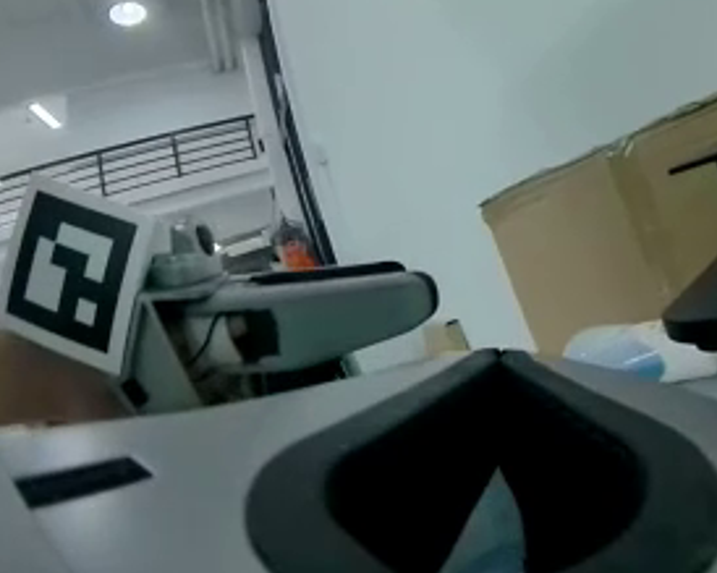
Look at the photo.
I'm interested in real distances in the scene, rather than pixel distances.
| measured distance point (x=532, y=74) to point (x=508, y=103) | 7 cm. |
| point (x=508, y=103) depth from viewpoint | 47 cm. |
| point (x=370, y=215) observed depth | 140 cm. |
